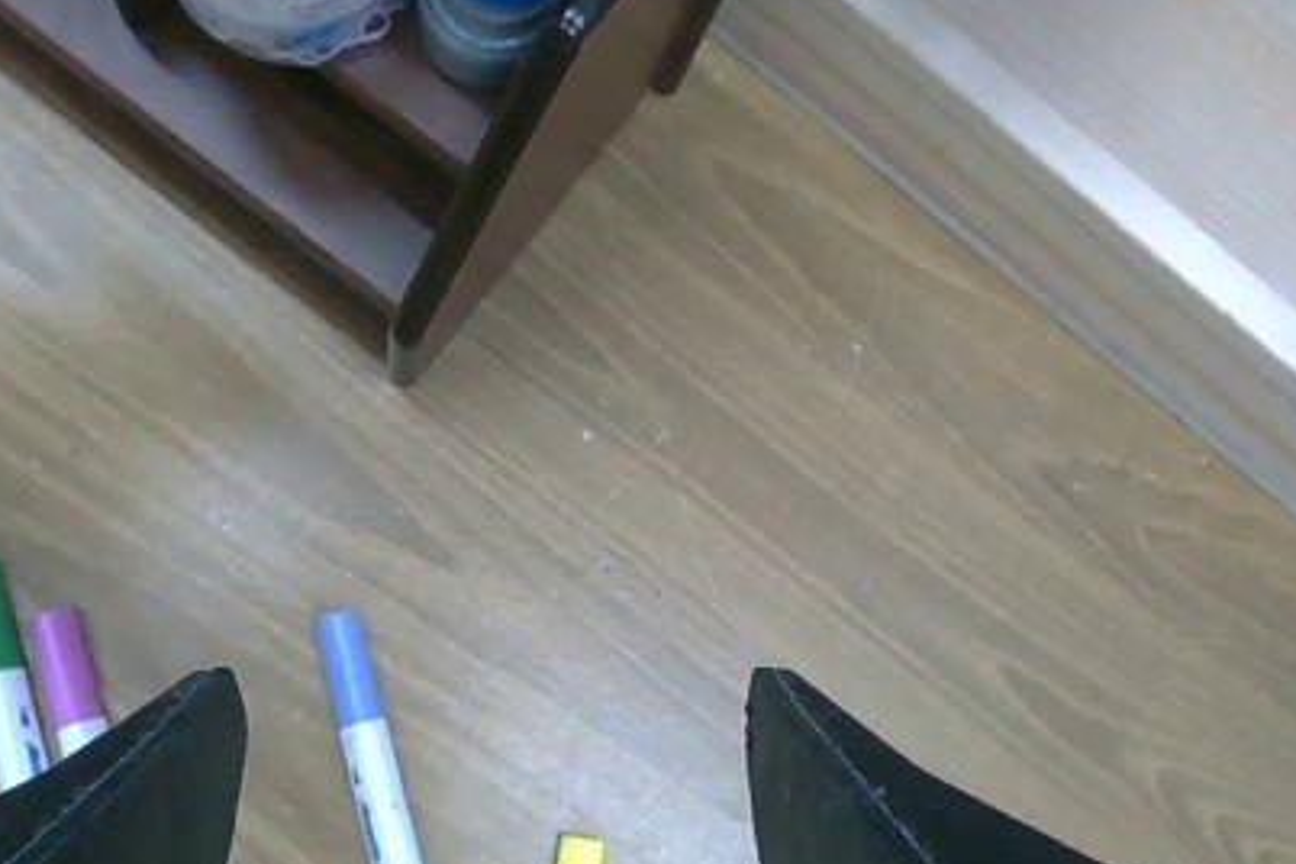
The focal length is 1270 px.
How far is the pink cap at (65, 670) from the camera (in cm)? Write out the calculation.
Physical size ≈ 2.9 cm
Opposite edges: (51, 611), (78, 720)
Size in pixels = √((78 - 51)² + (720 - 611)²) = 112 px
Depth = focal length · physical size / size in pixels = 1270 · 2.9 / 112 = 32.9 cm
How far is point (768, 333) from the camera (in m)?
0.377
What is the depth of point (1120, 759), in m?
0.374
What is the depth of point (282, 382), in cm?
35.3
